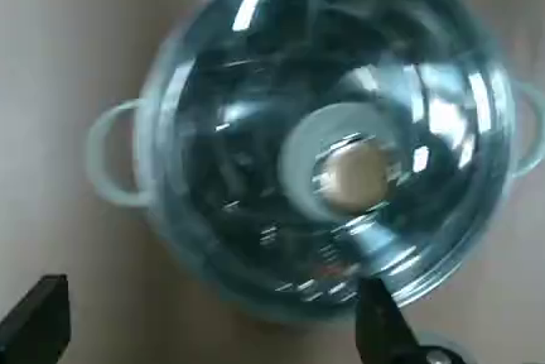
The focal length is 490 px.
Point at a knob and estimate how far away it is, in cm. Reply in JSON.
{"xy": [348, 175], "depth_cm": 24.3}
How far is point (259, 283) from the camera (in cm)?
33.3
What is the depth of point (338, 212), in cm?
25.2
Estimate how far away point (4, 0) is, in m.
0.41
